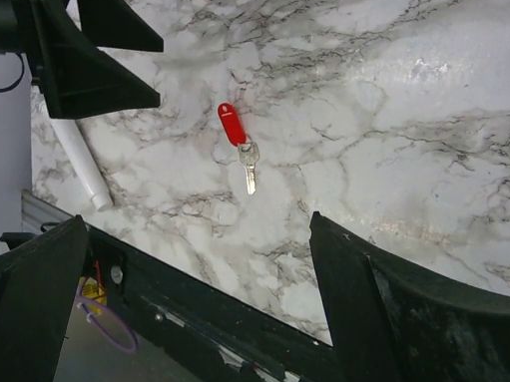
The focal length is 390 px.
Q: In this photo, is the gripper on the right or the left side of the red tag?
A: left
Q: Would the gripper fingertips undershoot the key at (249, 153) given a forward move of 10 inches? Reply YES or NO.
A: NO
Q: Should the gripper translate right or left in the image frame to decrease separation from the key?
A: right
